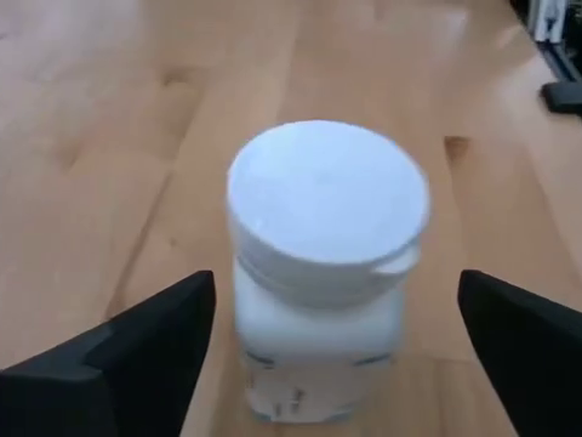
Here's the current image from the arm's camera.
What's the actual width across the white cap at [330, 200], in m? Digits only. 0.04
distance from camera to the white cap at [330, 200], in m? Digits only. 0.07
